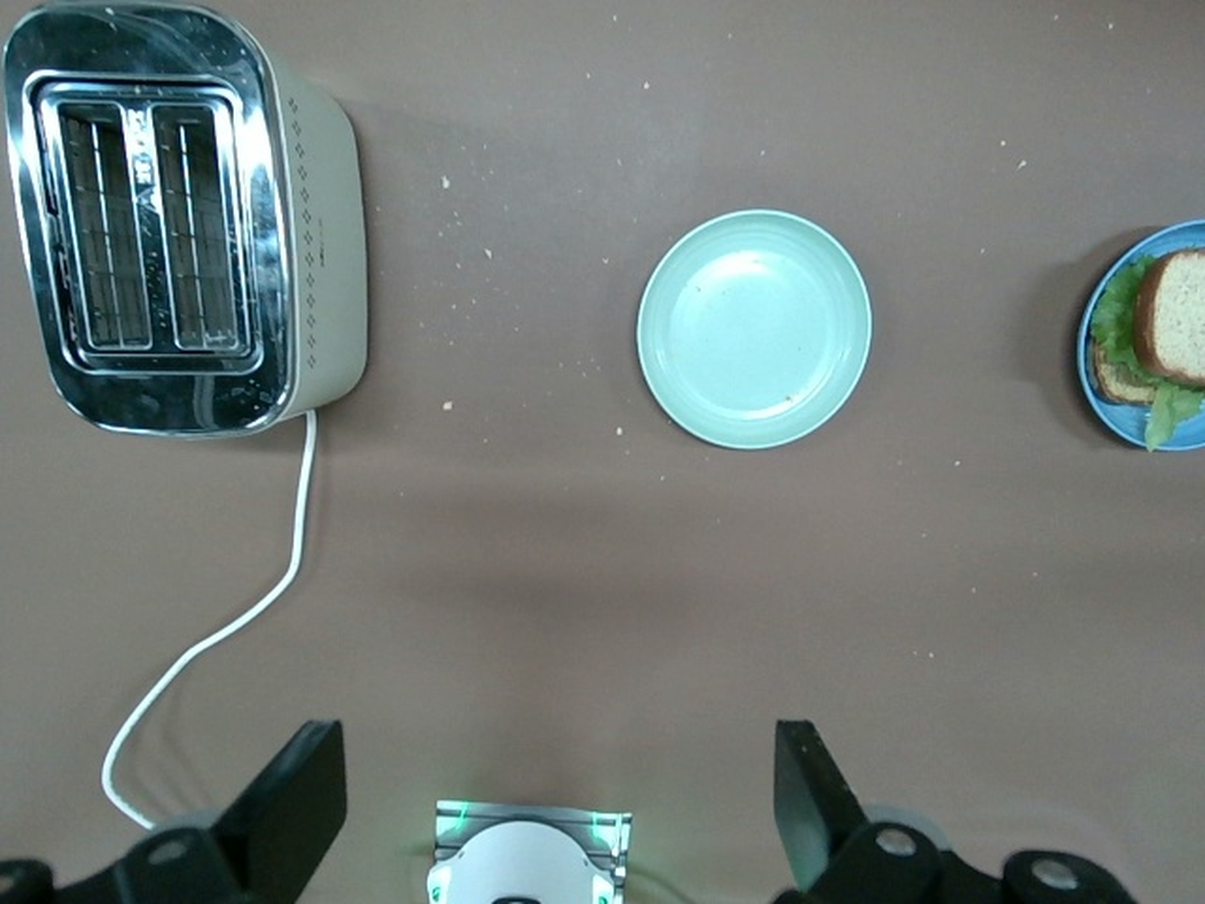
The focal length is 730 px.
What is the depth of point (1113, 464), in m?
0.670
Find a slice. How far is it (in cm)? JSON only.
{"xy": [1170, 309], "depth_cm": 56.9}
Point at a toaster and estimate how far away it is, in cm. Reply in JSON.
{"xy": [185, 174], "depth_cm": 43.9}
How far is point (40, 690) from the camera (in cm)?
67.8
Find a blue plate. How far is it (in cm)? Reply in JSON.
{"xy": [1123, 419], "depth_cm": 64.6}
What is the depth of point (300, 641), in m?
0.677
